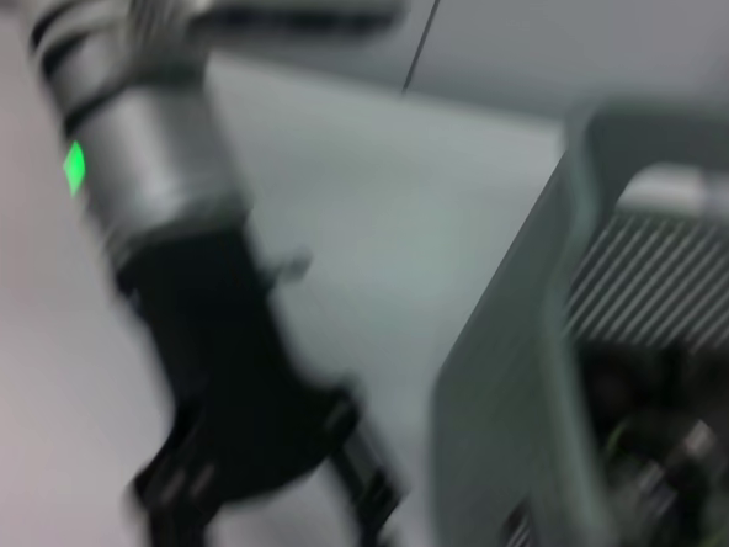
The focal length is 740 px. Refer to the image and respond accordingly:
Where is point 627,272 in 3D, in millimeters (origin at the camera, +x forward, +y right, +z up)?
(429, 152, 0)

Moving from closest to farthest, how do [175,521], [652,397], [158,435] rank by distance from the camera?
[175,521], [158,435], [652,397]

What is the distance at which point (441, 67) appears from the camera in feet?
2.00

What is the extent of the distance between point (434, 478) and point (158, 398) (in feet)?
0.49

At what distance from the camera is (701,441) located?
0.41 meters

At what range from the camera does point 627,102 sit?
0.33 meters

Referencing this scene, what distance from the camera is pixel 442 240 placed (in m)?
0.50

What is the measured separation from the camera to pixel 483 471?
0.33 meters

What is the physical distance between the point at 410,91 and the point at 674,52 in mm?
216

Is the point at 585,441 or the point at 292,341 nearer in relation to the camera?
the point at 585,441

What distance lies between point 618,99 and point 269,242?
22.7 centimetres

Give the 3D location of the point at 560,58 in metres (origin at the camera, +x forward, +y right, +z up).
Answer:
(0.608, 0.160, 0.175)

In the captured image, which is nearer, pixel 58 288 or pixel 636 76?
pixel 58 288

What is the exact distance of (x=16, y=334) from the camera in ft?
1.27

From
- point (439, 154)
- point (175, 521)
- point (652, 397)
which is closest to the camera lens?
point (175, 521)

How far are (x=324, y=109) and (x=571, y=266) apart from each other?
30.9cm

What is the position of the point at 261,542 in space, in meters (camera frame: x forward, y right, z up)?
(0.357, -0.049, -0.128)

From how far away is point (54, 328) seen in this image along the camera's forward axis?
395 millimetres

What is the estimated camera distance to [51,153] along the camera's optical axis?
461 mm

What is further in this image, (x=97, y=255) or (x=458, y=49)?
(x=458, y=49)

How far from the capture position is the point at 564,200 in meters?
0.28

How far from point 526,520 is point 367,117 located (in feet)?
1.14

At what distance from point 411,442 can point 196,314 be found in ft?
0.64
